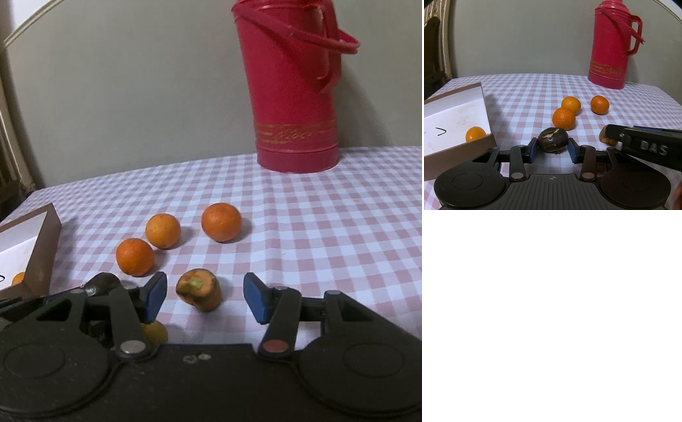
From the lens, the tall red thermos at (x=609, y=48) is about 32.4 cm away.
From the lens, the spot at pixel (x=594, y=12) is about 35.7 cm away.
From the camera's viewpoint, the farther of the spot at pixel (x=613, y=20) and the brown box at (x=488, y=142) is the spot at pixel (x=613, y=20).
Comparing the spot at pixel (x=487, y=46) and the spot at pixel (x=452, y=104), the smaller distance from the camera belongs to the spot at pixel (x=452, y=104).
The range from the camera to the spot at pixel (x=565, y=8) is 35.7 cm.
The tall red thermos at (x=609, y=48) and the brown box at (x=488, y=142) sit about 40.7 cm from each other.
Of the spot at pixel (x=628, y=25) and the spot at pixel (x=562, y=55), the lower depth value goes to the spot at pixel (x=628, y=25).
